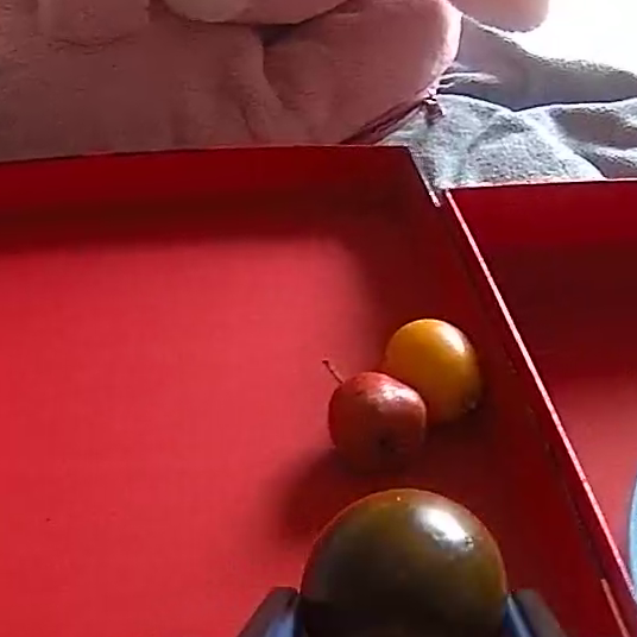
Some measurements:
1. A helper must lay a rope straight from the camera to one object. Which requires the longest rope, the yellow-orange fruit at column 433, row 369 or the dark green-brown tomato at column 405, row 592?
the yellow-orange fruit
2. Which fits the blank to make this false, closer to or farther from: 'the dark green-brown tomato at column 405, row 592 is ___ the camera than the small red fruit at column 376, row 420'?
farther from
